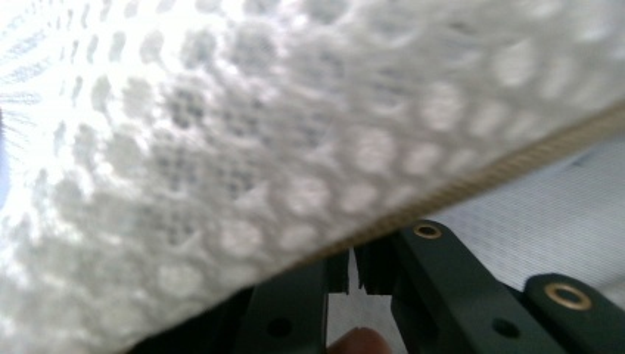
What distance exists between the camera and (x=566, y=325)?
50mm

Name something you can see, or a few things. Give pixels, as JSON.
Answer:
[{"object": "mesh", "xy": [295, 133]}]

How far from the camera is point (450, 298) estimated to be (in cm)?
5.4
